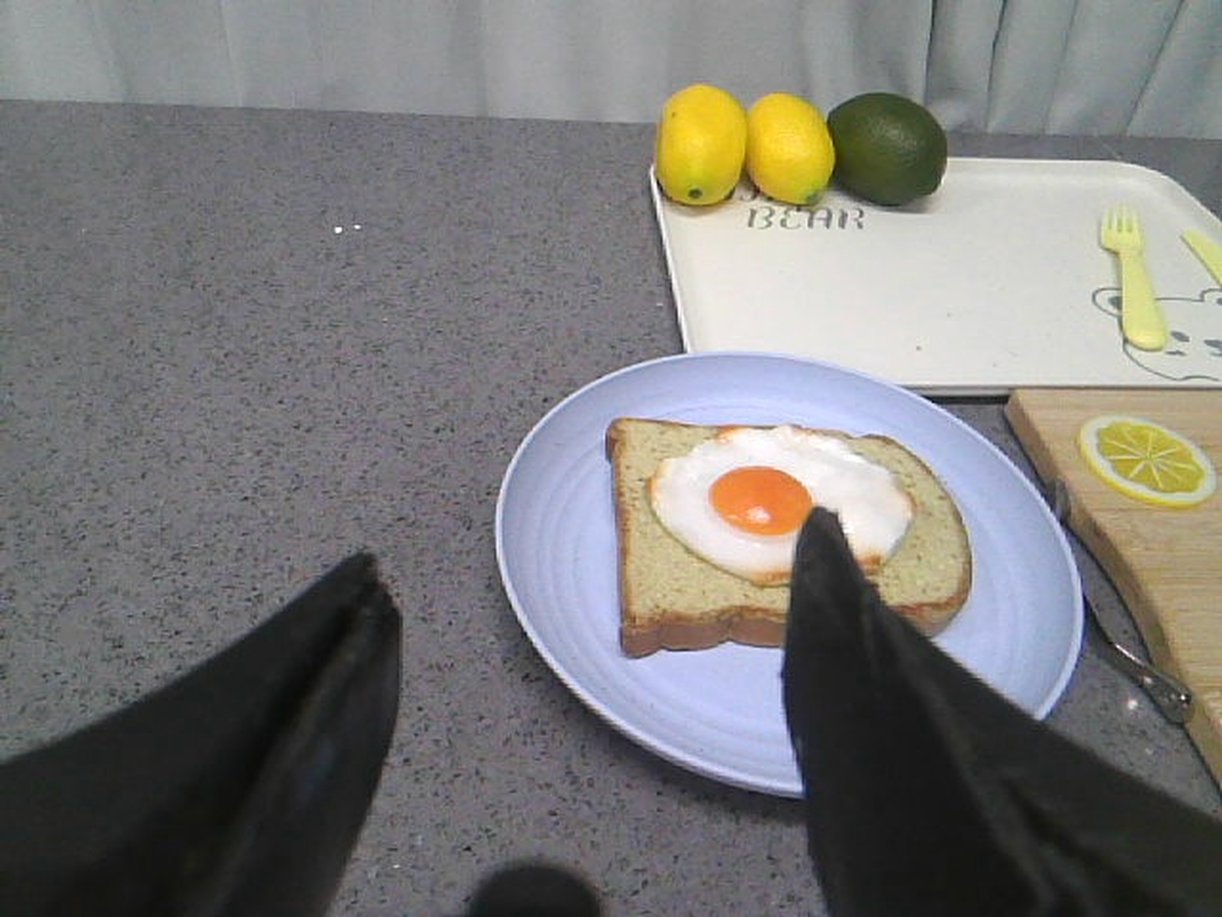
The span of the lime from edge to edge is 2.7 in.
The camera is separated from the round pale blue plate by 14.7 in.
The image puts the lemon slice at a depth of 16.9 in.
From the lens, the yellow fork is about 22.4 in away.
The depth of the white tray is 22.4 in.
